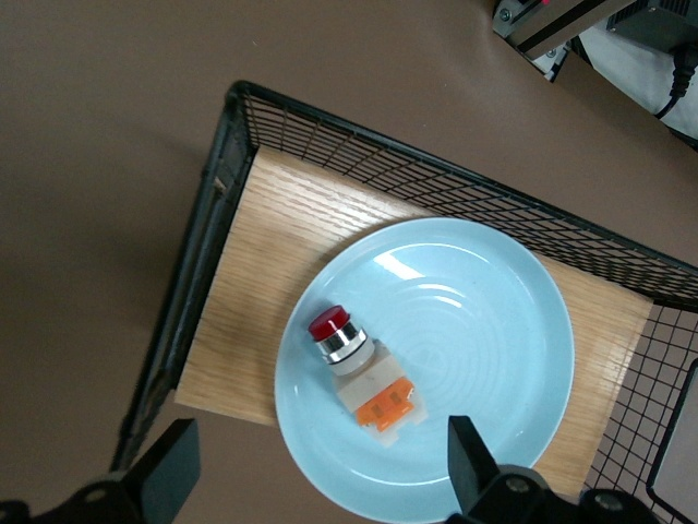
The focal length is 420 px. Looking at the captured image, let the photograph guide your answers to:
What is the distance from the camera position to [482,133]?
424mm

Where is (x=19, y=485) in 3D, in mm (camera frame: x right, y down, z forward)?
(-299, 196, 377)

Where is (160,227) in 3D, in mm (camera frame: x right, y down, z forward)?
(-171, -35, 375)

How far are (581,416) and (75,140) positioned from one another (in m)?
0.453

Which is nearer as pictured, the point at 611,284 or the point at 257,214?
the point at 257,214

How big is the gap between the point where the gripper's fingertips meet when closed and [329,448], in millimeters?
99

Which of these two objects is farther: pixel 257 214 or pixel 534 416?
pixel 534 416

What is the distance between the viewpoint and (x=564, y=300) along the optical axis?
0.285 metres

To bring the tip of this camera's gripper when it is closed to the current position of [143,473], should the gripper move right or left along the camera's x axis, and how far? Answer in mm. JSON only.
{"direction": "left", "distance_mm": 47}

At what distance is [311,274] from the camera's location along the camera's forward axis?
0.248 m

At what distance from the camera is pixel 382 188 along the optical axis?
256 millimetres

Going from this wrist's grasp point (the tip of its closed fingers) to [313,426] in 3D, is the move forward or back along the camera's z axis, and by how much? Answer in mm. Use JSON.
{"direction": "forward", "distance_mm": 83}

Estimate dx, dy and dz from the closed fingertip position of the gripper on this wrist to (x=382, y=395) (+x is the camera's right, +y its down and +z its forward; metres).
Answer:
(0.027, 0.007, 0.064)

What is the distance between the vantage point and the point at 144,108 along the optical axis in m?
0.361

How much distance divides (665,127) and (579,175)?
12.2 cm

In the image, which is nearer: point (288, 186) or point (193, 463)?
point (193, 463)

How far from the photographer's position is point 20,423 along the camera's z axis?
0.371 meters

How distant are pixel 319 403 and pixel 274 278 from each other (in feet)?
0.255

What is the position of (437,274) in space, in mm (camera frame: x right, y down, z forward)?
(52, 5, 256)

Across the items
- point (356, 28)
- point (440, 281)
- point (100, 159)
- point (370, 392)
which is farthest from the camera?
point (356, 28)

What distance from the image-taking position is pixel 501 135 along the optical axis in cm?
42.8

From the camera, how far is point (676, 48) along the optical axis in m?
0.456

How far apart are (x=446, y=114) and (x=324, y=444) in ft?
1.060

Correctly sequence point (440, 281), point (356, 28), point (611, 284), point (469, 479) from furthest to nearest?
point (356, 28) → point (611, 284) → point (440, 281) → point (469, 479)

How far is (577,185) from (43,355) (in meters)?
0.547

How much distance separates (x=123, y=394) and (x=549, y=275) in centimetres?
37.1

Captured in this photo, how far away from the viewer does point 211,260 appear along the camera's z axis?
24.1cm
